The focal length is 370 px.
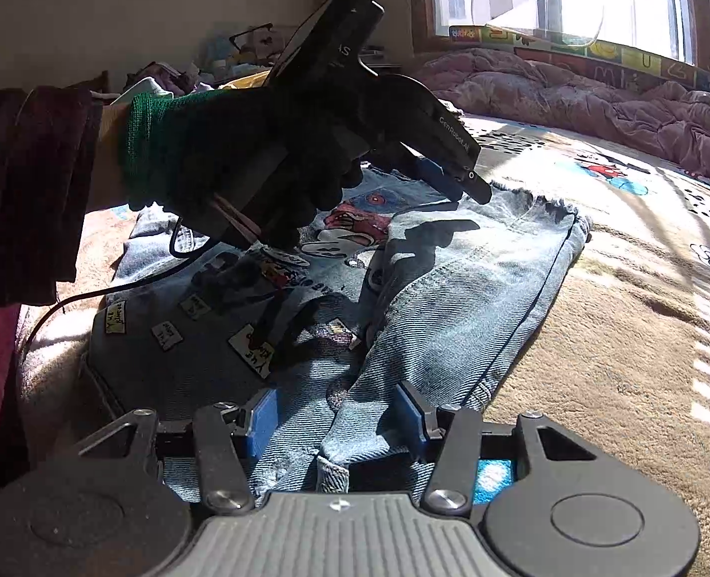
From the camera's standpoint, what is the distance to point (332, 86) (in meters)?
0.193

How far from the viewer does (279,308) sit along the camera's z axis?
0.217m

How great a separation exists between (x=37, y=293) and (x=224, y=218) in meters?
0.120

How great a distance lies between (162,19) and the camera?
1320 mm

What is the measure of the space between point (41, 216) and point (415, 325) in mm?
201

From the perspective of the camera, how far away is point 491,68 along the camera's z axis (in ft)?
4.385

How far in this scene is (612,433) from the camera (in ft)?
0.454

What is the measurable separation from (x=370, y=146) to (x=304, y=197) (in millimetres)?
54

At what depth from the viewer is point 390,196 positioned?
1.262 ft

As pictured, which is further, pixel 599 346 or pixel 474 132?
pixel 474 132

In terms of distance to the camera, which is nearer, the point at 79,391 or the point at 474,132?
the point at 79,391

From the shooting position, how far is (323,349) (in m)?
0.189

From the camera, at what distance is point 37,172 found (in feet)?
0.426

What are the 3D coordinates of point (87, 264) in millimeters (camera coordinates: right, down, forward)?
(-287, -29, 326)

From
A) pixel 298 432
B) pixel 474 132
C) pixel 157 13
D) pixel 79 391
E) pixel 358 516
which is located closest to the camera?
pixel 358 516

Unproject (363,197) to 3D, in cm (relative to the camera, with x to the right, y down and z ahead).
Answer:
(0.9, -9.5, 38.2)

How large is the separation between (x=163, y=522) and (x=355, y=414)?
0.371 ft

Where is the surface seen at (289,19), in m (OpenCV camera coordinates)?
(-0.377, -1.643, 1.811)

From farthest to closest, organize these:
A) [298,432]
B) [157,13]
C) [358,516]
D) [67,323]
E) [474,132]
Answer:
[157,13] → [474,132] → [67,323] → [298,432] → [358,516]

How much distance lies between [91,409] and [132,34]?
6.319ft

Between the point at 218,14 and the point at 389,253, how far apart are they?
208.6 centimetres

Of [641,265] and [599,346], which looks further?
[641,265]

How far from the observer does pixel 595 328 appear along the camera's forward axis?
20.6 centimetres
